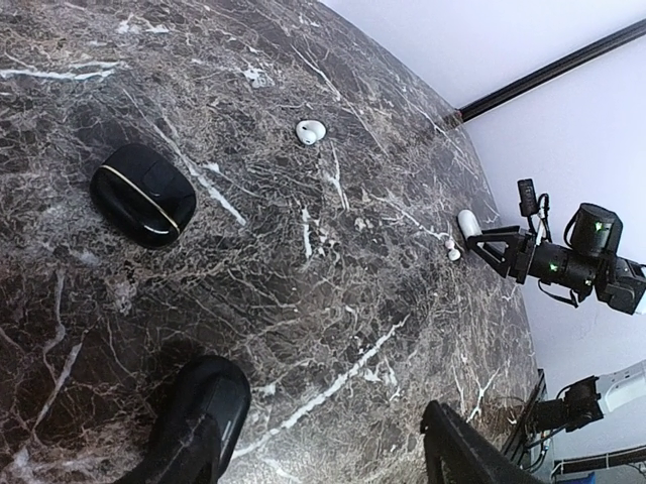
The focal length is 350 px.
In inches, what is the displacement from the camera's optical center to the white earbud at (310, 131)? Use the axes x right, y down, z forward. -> [-0.1, -3.7, 10.9]
